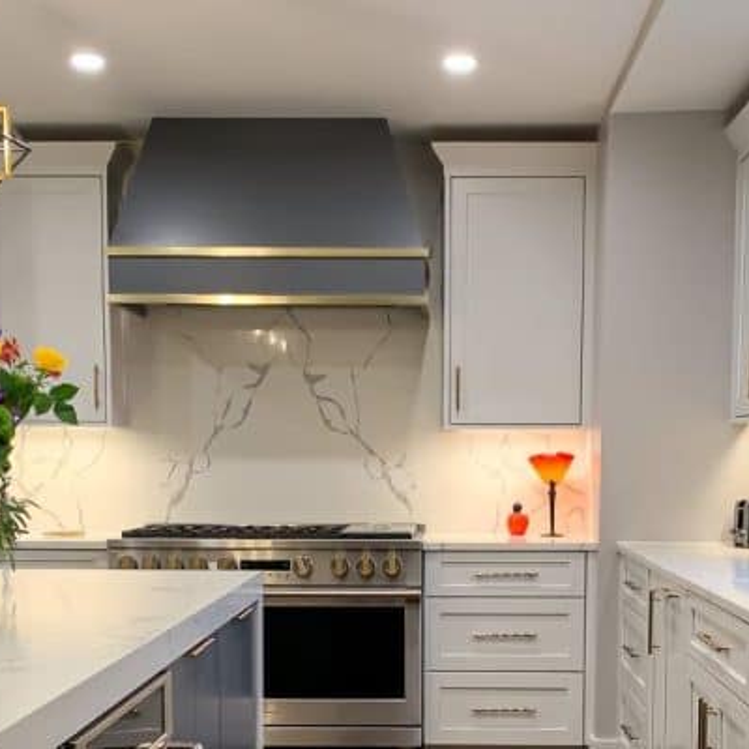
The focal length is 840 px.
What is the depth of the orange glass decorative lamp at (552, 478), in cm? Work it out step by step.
Opposite edges: (551, 452), (551, 537)
Real size ≈ 35.0 cm
Size in the image = 537 - 452 = 85 px
Distance = focal length · real size / size in the image = 840 · 35.0 / 85 = 345.9 cm
